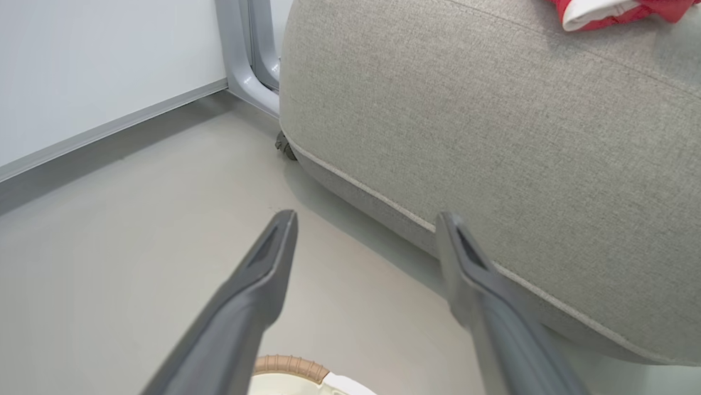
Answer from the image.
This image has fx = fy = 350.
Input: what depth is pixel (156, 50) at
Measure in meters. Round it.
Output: 0.51 m.
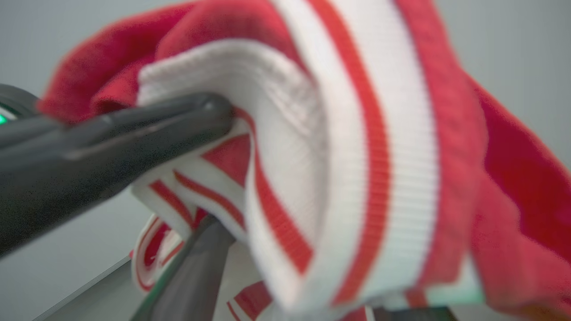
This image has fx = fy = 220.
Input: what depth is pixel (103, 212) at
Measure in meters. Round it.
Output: 0.51 m.
